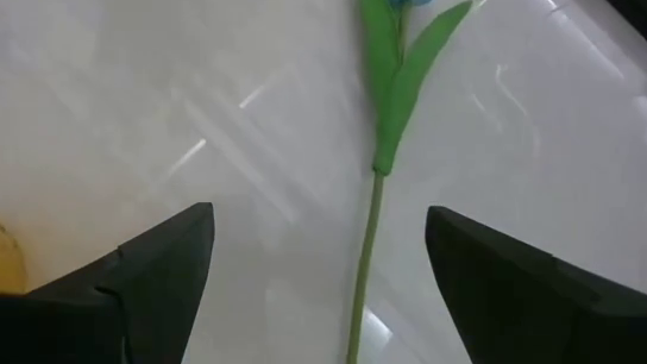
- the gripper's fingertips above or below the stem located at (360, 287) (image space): above
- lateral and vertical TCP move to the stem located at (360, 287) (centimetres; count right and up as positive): +2, -7
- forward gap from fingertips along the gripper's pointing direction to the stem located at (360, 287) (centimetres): 5
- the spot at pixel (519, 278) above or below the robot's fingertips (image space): below
